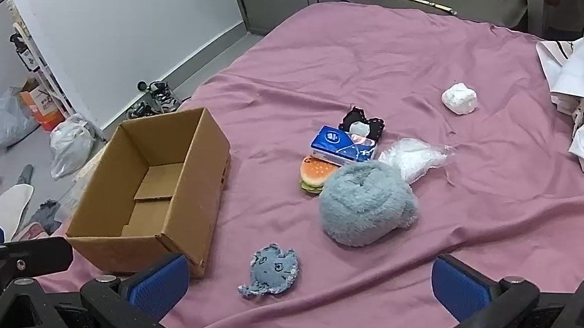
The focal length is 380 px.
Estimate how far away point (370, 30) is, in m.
0.69
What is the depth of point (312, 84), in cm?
60.8
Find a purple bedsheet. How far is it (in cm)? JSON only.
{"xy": [514, 205], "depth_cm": 35.2}
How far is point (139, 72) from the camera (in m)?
1.49
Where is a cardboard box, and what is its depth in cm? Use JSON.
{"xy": [150, 199], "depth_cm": 51.2}
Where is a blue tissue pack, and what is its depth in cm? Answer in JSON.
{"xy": [334, 145], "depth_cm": 44.1}
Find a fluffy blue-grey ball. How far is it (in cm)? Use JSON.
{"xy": [365, 199], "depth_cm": 34.6}
